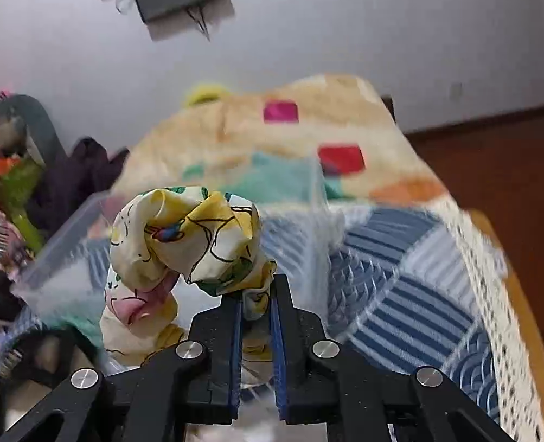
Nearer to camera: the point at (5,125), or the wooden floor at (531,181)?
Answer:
The wooden floor at (531,181)
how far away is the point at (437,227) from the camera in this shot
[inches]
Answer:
10.6 inches
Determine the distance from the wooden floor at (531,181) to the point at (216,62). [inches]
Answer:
60.8 inches
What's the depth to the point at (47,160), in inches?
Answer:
58.1 inches
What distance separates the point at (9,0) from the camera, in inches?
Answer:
42.6 inches
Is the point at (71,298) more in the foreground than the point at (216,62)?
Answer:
Yep
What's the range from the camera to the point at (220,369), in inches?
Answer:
2.9 inches
